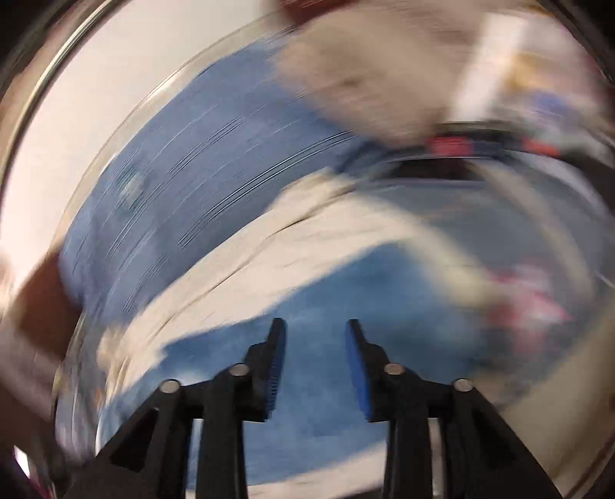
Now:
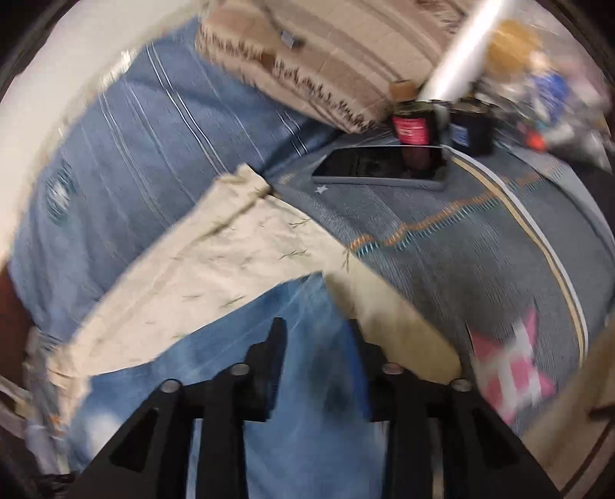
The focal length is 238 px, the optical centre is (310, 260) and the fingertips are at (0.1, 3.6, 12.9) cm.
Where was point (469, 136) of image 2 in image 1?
[491, 147]
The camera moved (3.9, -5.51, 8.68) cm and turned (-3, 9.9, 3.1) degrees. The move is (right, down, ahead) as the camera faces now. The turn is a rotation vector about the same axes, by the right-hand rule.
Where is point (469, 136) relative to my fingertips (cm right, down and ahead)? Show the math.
Match in image 1: (491, 147)
Lens distortion: too large to triangulate
Depth ~ 18.6 cm
Right of the camera ~ 17.0 cm
Down from the camera ~ -13.4 cm
From the fingertips = (right, down, depth) - fingertips = (17.0, -13.4, 18.6) - (0.1, 3.6, 12.9) = (16.9, -17.0, 5.7) cm
Between the fingers? no
